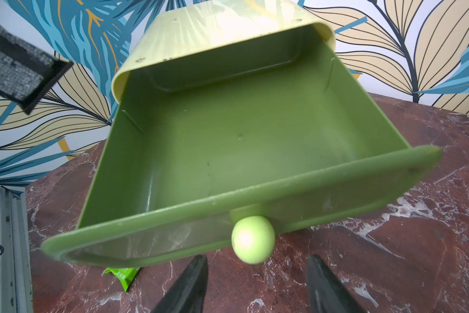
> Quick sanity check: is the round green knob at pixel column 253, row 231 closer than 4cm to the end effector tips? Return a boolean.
true
